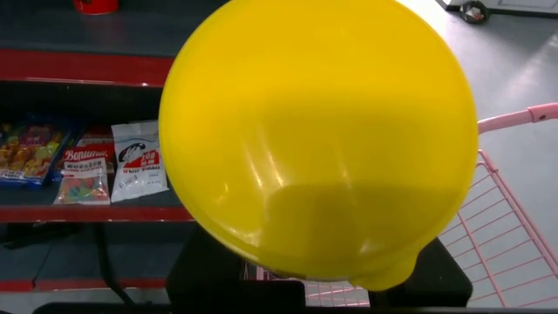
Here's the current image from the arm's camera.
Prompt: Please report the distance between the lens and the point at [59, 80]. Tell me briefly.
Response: The distance from the camera to the point at [59, 80] is 400 millimetres.

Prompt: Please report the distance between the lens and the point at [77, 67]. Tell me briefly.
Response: The distance from the camera to the point at [77, 67] is 395 millimetres.

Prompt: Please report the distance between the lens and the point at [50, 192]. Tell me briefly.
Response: The distance from the camera to the point at [50, 192] is 707 millimetres.

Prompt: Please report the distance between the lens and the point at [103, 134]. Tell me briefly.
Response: The distance from the camera to the point at [103, 134] is 829 millimetres.

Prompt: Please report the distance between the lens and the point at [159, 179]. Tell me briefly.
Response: The distance from the camera to the point at [159, 179] is 733 millimetres.

